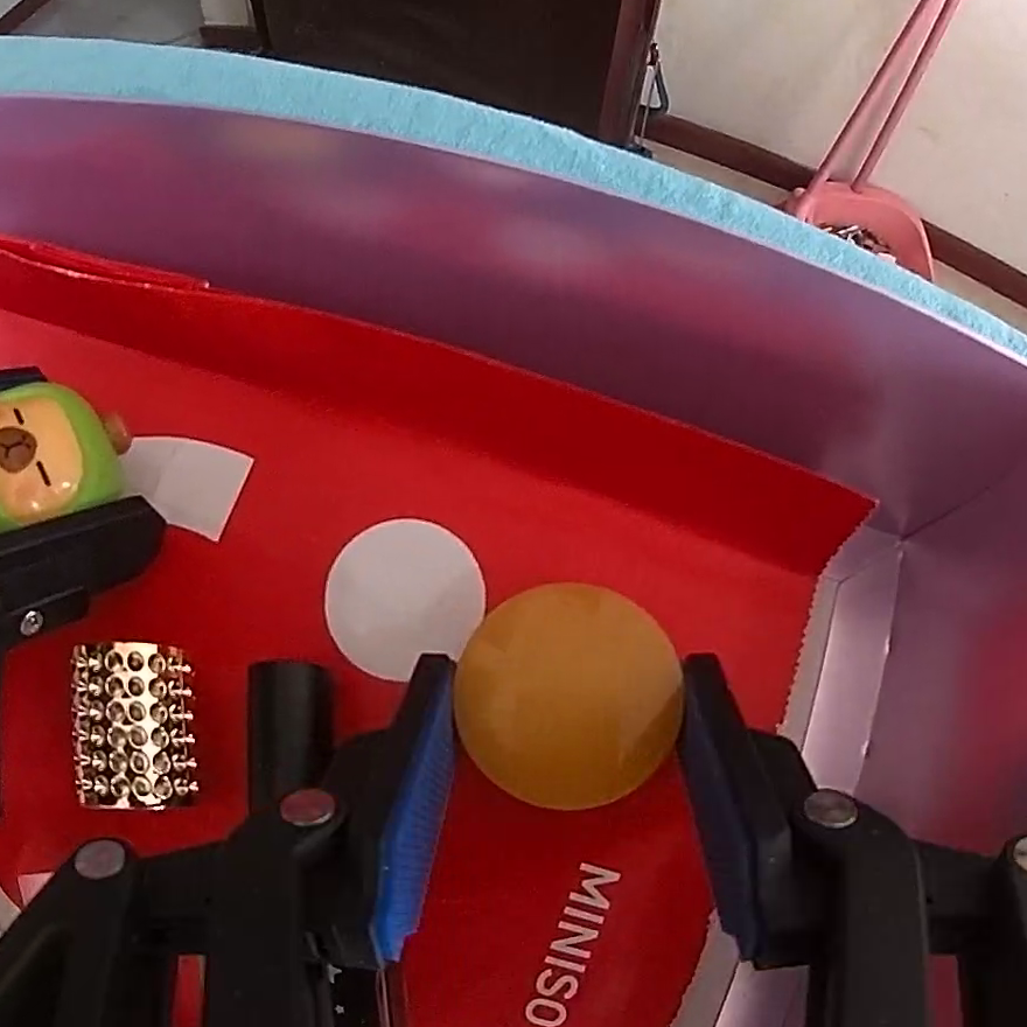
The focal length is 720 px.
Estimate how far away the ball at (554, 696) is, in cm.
11.2
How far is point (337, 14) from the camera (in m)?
0.907
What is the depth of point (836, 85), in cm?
90.9
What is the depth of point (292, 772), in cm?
10.6
